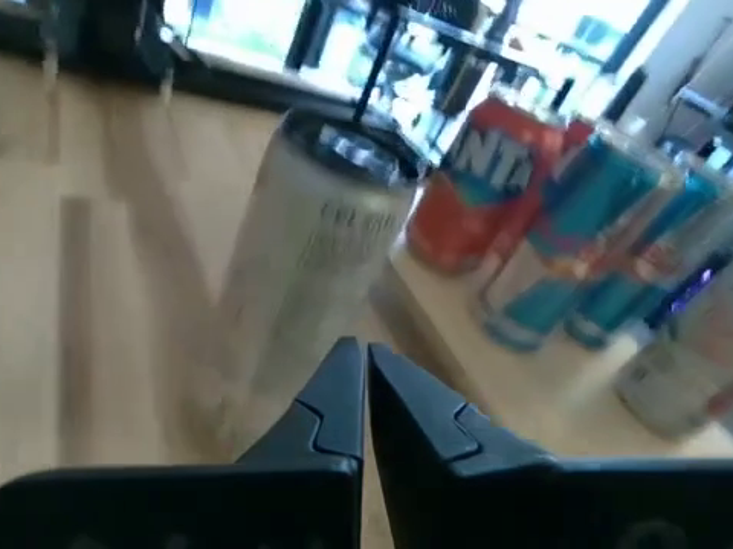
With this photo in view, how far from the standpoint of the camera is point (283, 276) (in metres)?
0.173

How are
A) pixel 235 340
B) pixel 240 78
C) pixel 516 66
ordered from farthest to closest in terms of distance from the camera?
pixel 516 66 > pixel 240 78 > pixel 235 340

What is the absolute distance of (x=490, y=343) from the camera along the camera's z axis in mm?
324

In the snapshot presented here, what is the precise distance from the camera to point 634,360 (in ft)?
1.094

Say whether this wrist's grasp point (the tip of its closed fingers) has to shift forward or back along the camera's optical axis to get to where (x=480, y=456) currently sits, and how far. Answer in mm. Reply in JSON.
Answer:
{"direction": "back", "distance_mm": 49}

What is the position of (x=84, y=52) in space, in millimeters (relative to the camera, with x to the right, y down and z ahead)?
(-281, -221, 473)

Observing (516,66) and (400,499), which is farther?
(516,66)

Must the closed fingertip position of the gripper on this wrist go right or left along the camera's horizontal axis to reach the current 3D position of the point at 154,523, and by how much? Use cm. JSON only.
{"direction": "left", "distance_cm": 1.7}

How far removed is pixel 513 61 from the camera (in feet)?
9.148

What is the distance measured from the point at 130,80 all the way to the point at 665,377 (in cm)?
53.5

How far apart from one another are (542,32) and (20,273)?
200.85 inches

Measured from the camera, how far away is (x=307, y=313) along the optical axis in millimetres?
181

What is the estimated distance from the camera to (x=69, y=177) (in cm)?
34.3

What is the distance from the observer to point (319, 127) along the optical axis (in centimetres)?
17.5

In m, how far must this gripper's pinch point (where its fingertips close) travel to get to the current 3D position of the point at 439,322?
0.215

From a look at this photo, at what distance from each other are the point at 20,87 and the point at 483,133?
0.394 metres

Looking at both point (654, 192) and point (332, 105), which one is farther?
point (332, 105)

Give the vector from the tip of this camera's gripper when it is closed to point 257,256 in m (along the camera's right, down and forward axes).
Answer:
(-0.042, -0.026, 0.068)

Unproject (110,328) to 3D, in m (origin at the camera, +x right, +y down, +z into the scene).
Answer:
(-0.140, 0.030, 0.260)

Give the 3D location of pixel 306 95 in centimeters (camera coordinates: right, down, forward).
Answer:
(-8.1, -23.5, 64.8)

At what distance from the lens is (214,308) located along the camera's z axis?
12.06 inches

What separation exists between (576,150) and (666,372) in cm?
14.5

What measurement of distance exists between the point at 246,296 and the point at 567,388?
8.95 inches

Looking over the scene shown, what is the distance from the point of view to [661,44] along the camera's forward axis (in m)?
4.822

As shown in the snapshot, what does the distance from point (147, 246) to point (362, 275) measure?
0.206 m

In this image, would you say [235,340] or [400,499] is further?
[235,340]

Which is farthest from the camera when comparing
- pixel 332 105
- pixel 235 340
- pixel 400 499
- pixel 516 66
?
pixel 516 66
